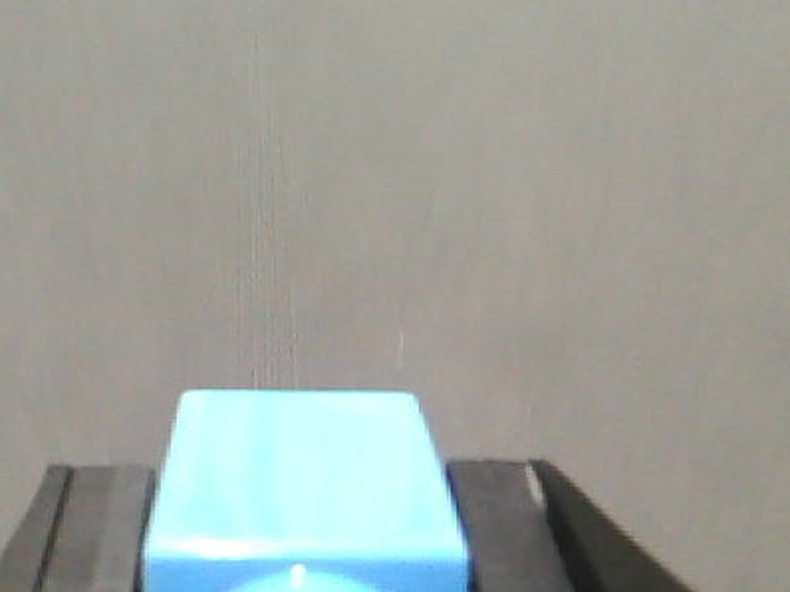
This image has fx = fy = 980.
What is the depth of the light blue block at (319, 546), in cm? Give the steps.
Actual size ≈ 3.1 cm
Endpoints: (146, 539), (467, 552)
Size in pixels = √((467 − 146)² + (552 − 539)²) = 321 px
Distance from the camera = focal length × actual size / size in pixels = 980 × 3.1 / 321 = 9.5 cm
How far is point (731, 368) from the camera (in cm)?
35.2
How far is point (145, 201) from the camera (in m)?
0.412
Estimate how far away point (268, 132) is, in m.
0.444
